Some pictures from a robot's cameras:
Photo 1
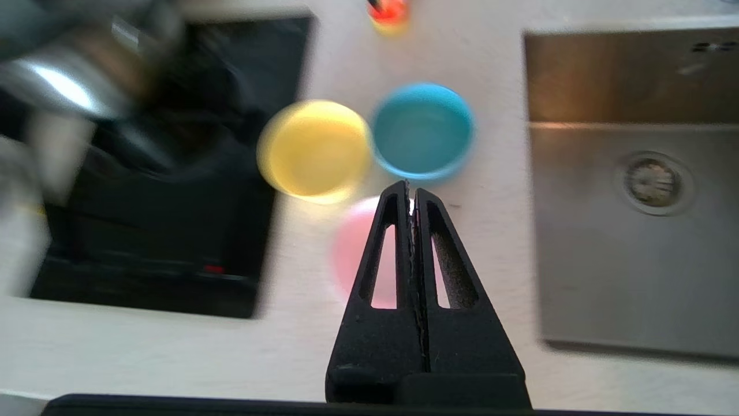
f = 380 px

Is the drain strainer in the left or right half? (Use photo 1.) right
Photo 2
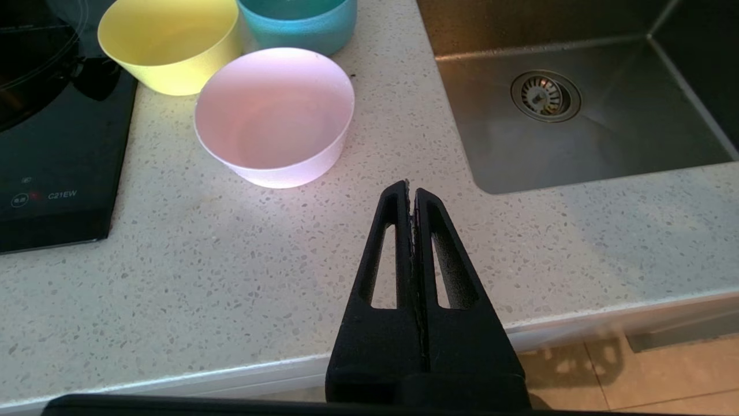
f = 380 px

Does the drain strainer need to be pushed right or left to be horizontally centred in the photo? left
